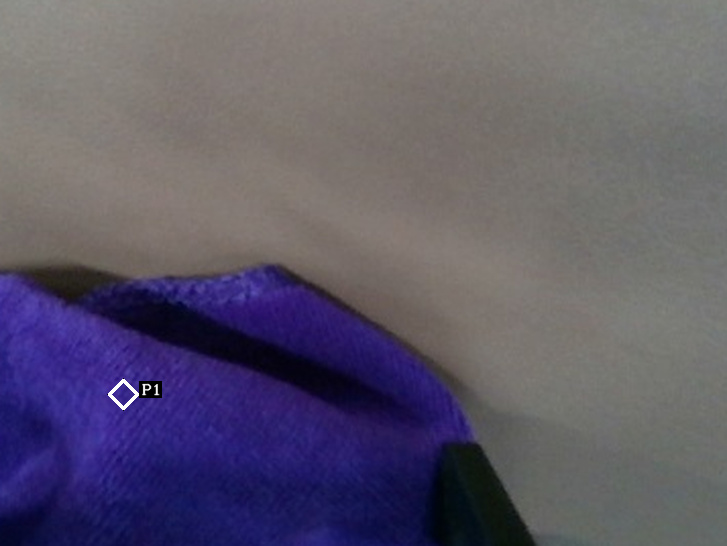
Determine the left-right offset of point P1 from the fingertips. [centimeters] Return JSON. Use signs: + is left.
{"left_cm": 1.5}

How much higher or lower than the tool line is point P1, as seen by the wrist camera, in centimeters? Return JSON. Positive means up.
{"up_cm": 2.3}

